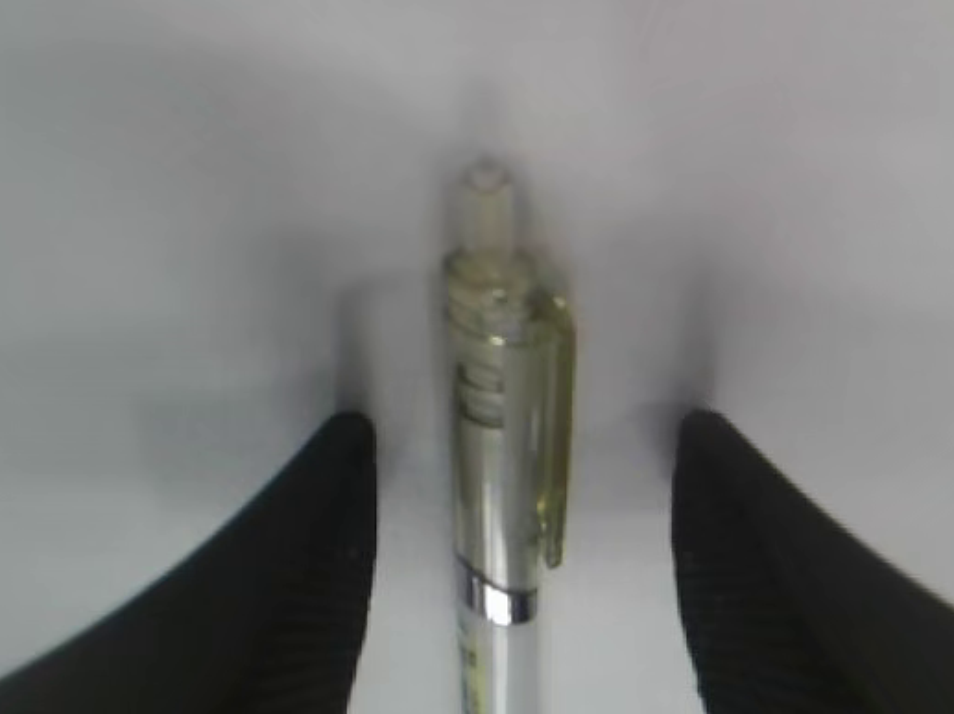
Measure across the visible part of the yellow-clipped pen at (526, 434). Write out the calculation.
Real size ≈ 1.5 cm
Endpoints: (450, 438), (570, 433)
Size in the image = √((570 - 450)² + (438 - 433)²) = 120 px
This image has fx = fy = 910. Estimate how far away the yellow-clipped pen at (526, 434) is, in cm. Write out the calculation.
Distance = focal length · real size / size in the image = 910 · 1.5 / 120 = 11.4 cm
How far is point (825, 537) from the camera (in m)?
0.087
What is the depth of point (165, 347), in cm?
11.1
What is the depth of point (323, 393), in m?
0.115
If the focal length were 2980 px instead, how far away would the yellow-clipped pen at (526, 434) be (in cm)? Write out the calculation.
Distance = focal length · real size / size in the image = 2980 · 1.5 / 120 = 37.2 cm
